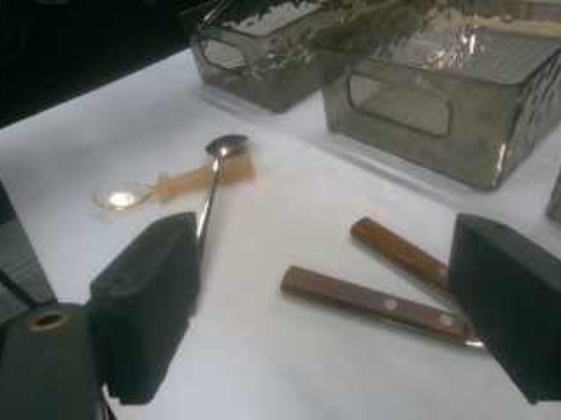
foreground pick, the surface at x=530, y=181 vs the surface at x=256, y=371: surface at x=256, y=371
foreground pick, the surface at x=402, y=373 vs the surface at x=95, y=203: surface at x=402, y=373
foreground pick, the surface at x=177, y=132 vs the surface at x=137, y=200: surface at x=137, y=200
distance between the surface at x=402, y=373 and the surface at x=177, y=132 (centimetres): 30
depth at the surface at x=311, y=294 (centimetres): 21
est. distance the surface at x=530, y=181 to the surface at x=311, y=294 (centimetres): 17
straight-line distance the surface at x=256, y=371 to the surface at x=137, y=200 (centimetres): 18
